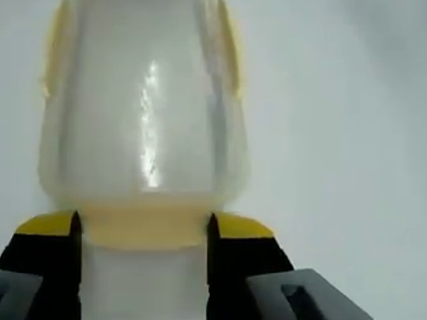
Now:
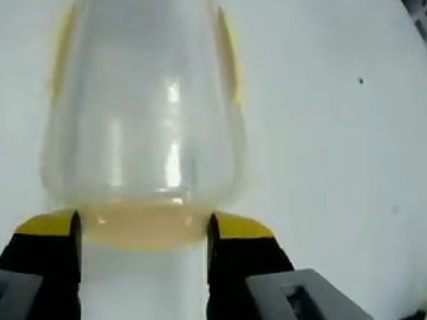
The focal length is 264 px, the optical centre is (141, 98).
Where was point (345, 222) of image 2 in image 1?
out of view
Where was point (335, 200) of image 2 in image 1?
out of view
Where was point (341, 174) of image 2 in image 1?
out of view
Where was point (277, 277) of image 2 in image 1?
on the gripper
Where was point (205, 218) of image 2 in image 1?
on the gripper
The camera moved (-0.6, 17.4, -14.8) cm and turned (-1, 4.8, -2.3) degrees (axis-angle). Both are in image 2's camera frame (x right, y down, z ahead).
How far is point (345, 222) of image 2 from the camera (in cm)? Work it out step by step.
Match in image 1: out of view, so can't triangulate
Estimated depth ≈ 20.4 cm
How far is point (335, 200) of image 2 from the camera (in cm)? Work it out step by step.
Match in image 1: out of view, so can't triangulate
Estimated depth ≈ 21.5 cm
